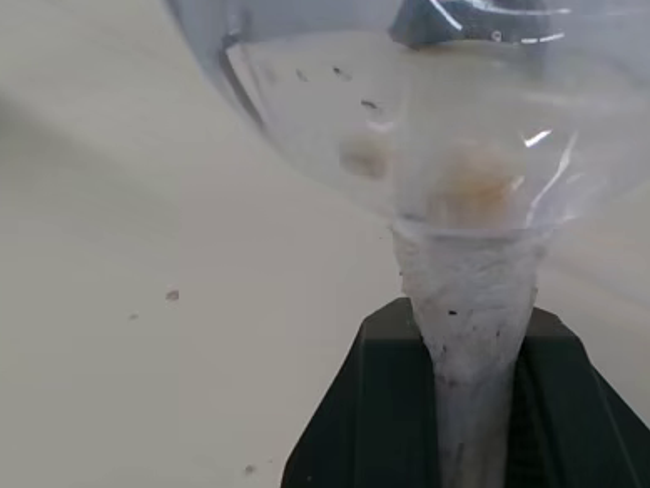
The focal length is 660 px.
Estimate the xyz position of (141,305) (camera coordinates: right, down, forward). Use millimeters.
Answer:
(-52, 18, 193)

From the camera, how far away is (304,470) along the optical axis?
6.4cm

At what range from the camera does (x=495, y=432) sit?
0.074 metres

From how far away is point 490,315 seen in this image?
7.2 centimetres

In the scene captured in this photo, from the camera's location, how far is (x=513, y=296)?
73 mm

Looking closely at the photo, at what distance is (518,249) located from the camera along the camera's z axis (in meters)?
0.074

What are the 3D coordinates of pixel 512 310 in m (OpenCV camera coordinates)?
(0.022, 0.008, 0.073)

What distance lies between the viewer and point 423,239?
6.7cm

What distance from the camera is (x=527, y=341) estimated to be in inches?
2.92

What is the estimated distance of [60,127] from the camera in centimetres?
27.2

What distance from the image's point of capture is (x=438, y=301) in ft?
0.239

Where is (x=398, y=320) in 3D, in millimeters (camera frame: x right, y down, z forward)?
(9, 9, 79)
